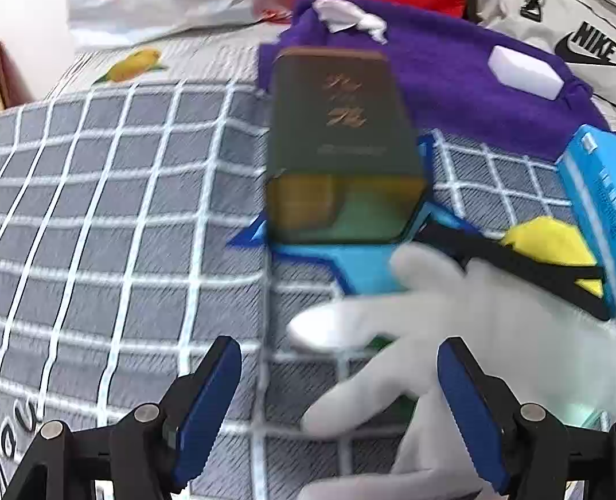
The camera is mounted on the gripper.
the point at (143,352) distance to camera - 0.163m
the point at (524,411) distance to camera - 0.066m
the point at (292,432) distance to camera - 0.145m
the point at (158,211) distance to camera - 0.208m
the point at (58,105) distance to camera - 0.238m
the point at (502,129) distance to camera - 0.245m
